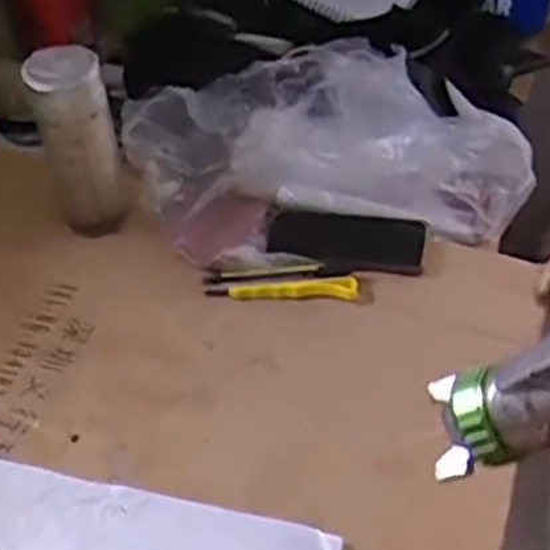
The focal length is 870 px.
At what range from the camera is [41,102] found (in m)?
0.816

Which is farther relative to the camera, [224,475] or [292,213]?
[292,213]

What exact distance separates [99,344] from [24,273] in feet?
0.497

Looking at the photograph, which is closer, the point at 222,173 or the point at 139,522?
the point at 139,522

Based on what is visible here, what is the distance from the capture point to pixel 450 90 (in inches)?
46.02

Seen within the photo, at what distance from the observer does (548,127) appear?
1.599 metres

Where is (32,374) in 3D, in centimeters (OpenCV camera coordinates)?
(-22.7, 9.3, 80.8)

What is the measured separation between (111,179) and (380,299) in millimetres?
311

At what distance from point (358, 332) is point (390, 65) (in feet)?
1.274

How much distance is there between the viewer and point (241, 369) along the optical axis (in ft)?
2.615

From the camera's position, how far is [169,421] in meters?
0.762

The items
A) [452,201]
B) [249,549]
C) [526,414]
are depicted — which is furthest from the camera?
[452,201]

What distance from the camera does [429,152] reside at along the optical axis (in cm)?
93.1

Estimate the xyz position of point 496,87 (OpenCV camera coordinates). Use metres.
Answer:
(0.306, -0.257, 1.227)

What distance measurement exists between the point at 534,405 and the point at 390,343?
58.0cm

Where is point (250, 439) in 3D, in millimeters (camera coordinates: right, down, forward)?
(-21, 143, 747)

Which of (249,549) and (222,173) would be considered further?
(222,173)

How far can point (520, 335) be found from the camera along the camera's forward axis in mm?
832

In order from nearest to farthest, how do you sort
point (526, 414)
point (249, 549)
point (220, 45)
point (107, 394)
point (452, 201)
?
point (526, 414) < point (249, 549) < point (107, 394) < point (452, 201) < point (220, 45)

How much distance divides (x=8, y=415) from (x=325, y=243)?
1.272ft

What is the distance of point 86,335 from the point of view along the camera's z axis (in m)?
0.845

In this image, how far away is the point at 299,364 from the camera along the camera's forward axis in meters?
0.797

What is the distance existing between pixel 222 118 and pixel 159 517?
1.694ft
